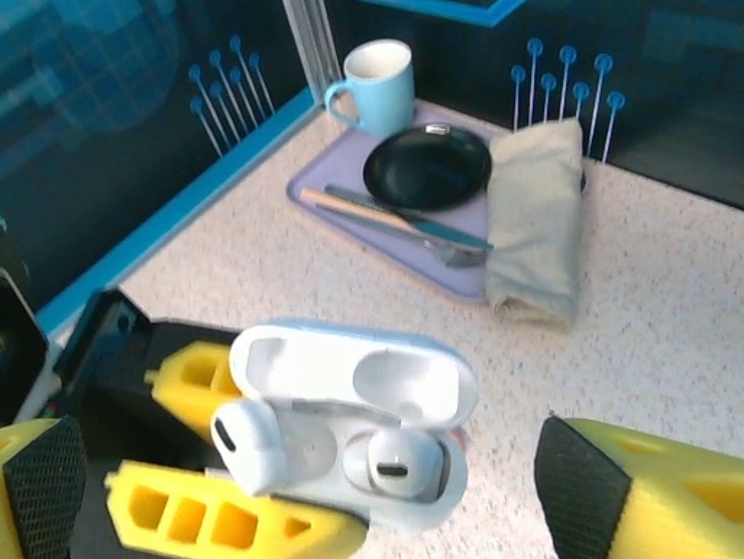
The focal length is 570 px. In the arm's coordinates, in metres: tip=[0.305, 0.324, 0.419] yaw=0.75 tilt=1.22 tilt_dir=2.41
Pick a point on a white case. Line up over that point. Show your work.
White case: pixel (345, 422)
Spot straight below the gripper: (368, 544)
Offset right in the picture ≈ -0.001 m
Offset up in the picture ≈ 0.023 m
Picture right, in the arm's axes = (cos(yaw), sin(yaw)) = (cos(0.75), sin(0.75)) = (0.732, 0.682)
Picture up, in the arm's axes = (-sin(yaw), cos(yaw)) = (-0.682, 0.732)
Move = offset right × picture right + offset up × picture up = -0.001 × (0.732, 0.682) + 0.023 × (-0.682, 0.732) = (-0.016, 0.016) m
Target = tip + move = (0.305, 0.324) + (-0.016, 0.016) = (0.289, 0.340) m
Distance to move = √((-0.016)² + 0.016²) = 0.023 m
Already lined up (within 0.02 m)? 0.023 ≥ 0.02, so no
